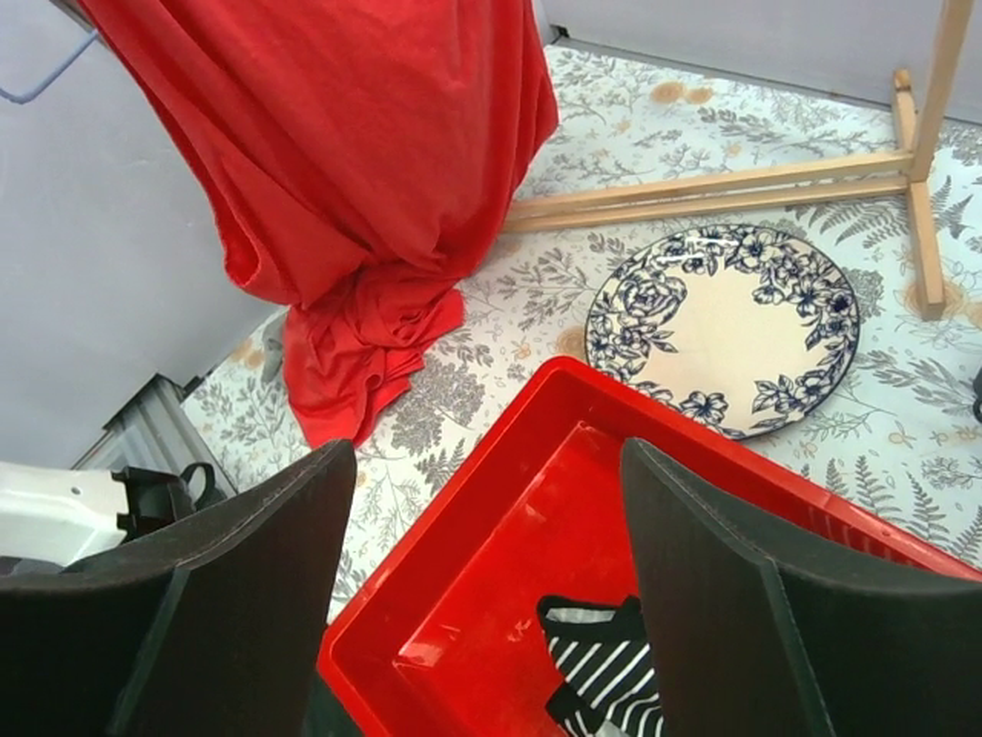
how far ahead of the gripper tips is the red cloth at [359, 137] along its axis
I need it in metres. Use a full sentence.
Ignoring sideways offset, the red cloth at [359, 137] is ahead of the fingertips along the tool axis by 0.347 metres.

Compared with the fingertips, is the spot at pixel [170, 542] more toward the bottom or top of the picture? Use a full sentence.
The spot at pixel [170, 542] is nearer the bottom of the picture than the fingertips.

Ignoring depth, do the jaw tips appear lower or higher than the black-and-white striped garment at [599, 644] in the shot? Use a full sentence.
In the shot, the jaw tips appear higher than the black-and-white striped garment at [599, 644].

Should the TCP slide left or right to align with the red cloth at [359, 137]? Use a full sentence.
In the photo, the red cloth at [359, 137] is found to the left of the gripper.

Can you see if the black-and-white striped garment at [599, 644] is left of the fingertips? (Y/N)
N

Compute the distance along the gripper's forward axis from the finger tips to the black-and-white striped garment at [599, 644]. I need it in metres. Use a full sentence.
The axial distance from the jaws to the black-and-white striped garment at [599, 644] is 0.017 metres.

